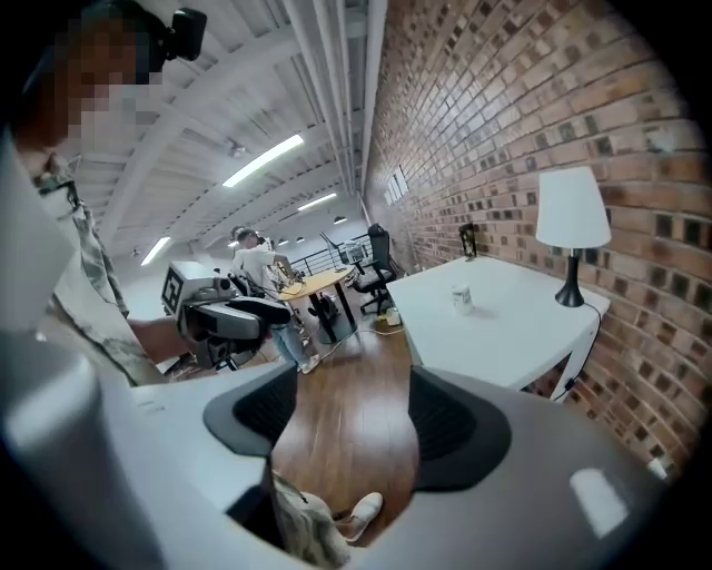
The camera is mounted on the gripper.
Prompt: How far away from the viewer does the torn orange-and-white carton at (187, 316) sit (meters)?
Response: I'd need a view that shows the torn orange-and-white carton, and this one doesn't.

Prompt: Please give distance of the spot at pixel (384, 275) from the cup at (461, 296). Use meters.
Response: ~1.79 m

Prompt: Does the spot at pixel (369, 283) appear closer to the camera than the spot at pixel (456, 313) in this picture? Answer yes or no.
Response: no

